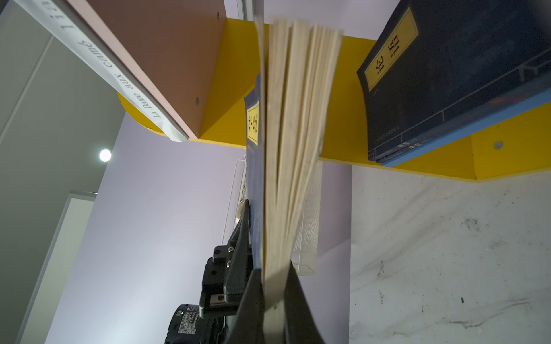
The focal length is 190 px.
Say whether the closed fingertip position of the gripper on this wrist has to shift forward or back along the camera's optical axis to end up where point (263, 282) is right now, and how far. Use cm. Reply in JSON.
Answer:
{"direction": "back", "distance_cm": 1.7}

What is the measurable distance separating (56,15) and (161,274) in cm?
73.8

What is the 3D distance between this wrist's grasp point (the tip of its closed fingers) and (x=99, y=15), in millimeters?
158

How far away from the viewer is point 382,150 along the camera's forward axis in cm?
23.5

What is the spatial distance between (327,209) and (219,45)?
610 millimetres

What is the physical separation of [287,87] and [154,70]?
0.465 ft

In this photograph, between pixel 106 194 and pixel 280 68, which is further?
pixel 106 194

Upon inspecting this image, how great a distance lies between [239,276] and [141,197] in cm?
69.5

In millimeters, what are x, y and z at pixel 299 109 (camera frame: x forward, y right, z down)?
(70, 10, -19)

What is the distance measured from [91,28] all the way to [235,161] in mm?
636

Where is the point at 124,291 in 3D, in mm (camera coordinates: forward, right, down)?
(639, -489, 389)

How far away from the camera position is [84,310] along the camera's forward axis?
625 millimetres

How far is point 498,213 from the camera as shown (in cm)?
24.4

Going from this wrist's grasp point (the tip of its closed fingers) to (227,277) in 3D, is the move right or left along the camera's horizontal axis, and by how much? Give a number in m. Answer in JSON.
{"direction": "left", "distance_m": 0.042}

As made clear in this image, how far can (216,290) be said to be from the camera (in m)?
0.206

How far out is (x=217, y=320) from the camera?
239 mm

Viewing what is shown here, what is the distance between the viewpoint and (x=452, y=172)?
0.265 meters

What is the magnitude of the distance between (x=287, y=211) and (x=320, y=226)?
687 mm

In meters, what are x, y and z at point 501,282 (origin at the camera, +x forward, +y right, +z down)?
(0.232, 0.276, 0.131)

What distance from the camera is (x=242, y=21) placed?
31.0cm

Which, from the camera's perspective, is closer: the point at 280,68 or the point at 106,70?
the point at 280,68

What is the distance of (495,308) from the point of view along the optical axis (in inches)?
9.26

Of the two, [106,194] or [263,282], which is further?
[106,194]

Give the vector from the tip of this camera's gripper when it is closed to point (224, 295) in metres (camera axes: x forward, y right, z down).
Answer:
(0.088, -0.045, 0.064)

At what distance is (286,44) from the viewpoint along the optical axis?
0.065 meters

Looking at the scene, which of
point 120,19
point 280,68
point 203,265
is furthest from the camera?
point 203,265

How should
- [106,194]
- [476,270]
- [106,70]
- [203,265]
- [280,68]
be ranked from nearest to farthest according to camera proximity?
1. [280,68]
2. [106,70]
3. [476,270]
4. [203,265]
5. [106,194]
